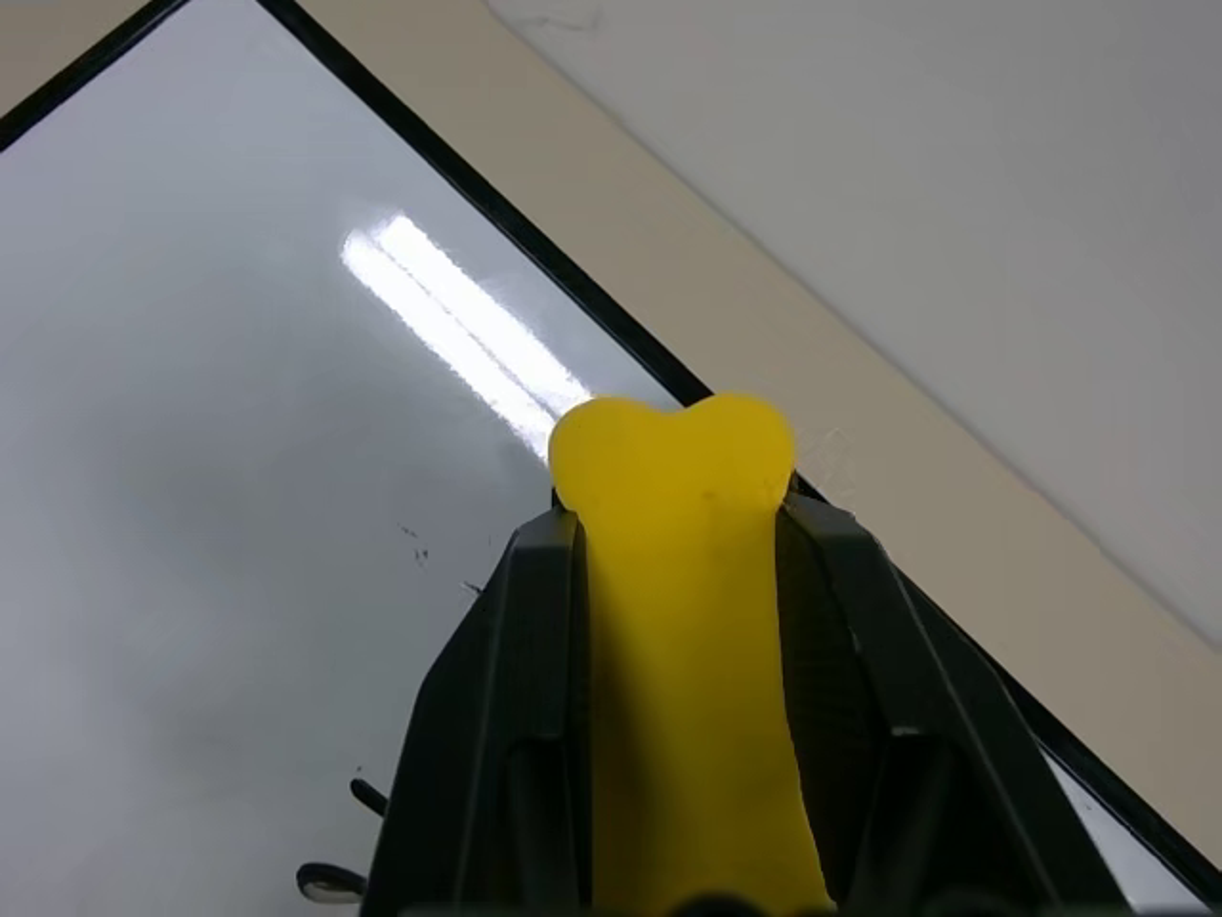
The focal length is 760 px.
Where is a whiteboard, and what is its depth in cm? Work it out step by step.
Location: (291, 373)
Endpoints: (337, 81), (337, 862)
Size in pixels = 862 - 81 = 781 px
Real size ~ 12.8 cm
Distance from the camera = focal length * real size / size in pixels = 760 * 12.8 / 781 = 12.5 cm
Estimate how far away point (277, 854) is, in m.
0.110
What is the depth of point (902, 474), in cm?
12.5
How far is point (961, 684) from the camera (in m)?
0.064
